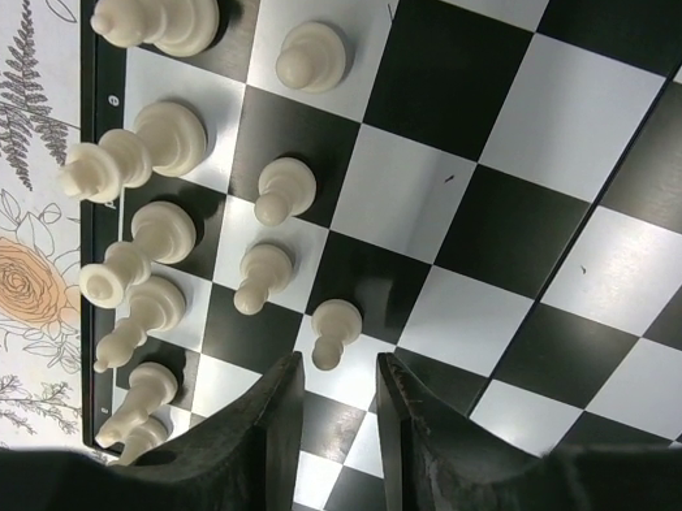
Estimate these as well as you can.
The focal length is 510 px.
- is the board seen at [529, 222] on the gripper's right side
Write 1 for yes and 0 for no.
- 1
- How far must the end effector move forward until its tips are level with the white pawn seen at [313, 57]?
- 3.5 centimeters
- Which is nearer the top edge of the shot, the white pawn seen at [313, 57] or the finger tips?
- the white pawn seen at [313, 57]
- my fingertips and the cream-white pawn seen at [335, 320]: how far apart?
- 1.5 centimeters
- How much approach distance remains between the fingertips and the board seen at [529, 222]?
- 2.2 centimeters
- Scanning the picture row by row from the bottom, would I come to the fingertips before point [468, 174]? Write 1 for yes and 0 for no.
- 1
